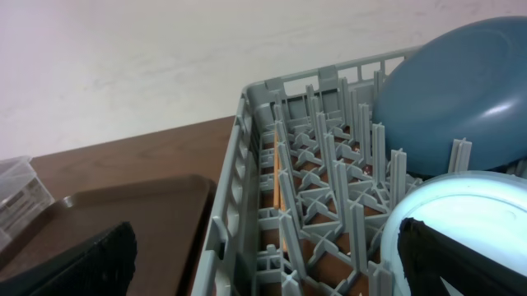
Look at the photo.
1. Left or right: where is the light-blue bowl at (x=469, y=215) relative to the jaws?
right
2. i need the depth for the light-blue bowl at (x=469, y=215)
Report lengths in millimetres.
146
